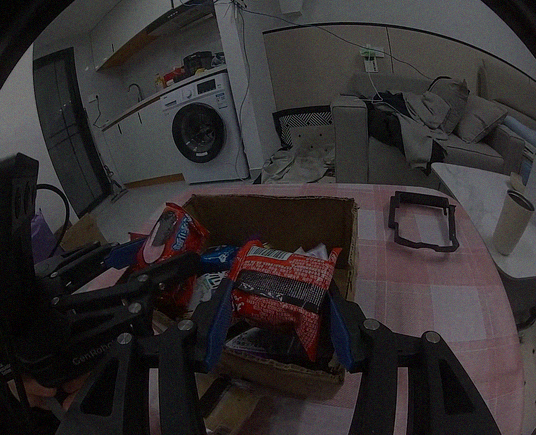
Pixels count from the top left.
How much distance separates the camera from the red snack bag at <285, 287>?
about 10.2 cm

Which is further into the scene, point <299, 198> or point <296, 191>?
point <296, 191>

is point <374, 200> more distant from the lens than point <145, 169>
no

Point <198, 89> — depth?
about 134.5 cm

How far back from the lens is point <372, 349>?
about 5.8 cm

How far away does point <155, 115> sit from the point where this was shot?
about 168.3 cm

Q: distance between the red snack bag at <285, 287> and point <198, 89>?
about 167.5 cm

